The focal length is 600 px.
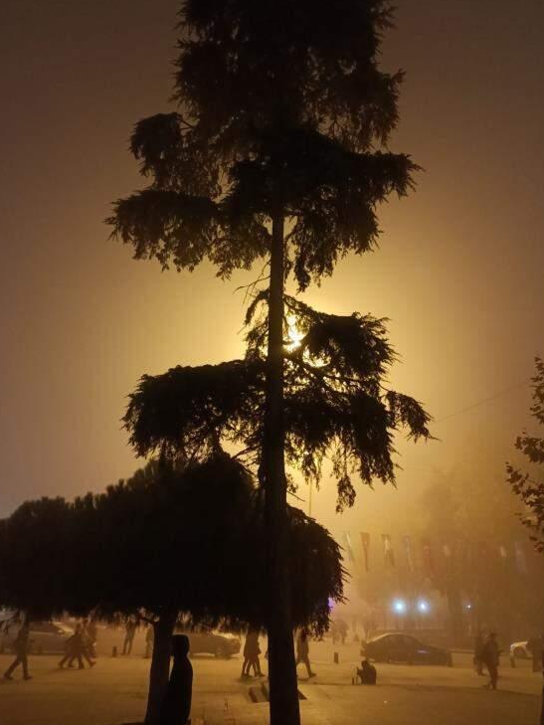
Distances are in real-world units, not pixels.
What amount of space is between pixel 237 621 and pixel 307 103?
8953 mm

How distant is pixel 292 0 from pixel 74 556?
994 centimetres

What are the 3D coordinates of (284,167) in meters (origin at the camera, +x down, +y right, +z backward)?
(-2.73, 0.18, -8.34)

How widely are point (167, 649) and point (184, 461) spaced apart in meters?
4.61

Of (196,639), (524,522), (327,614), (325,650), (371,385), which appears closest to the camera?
(371,385)

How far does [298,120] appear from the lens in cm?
972

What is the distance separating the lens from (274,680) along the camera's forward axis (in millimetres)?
7257

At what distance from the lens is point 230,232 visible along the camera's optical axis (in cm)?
885

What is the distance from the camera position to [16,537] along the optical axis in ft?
35.8

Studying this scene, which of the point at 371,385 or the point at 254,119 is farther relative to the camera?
the point at 254,119

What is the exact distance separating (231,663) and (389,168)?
84.7 ft

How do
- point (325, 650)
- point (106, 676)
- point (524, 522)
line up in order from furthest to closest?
1. point (325, 650)
2. point (106, 676)
3. point (524, 522)

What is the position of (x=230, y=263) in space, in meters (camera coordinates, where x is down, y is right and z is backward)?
(-1.70, -0.71, -10.20)

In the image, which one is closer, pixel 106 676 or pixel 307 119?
pixel 307 119

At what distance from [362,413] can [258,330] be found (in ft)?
7.26

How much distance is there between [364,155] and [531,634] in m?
47.1

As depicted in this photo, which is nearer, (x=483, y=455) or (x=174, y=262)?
(x=174, y=262)

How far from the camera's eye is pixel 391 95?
9842 mm

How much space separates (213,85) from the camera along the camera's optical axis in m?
9.72

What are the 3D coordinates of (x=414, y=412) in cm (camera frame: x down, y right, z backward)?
(67, 191, -802)

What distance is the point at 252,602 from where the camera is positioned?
394 inches

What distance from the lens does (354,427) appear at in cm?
773

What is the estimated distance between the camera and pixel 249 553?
32.6 feet
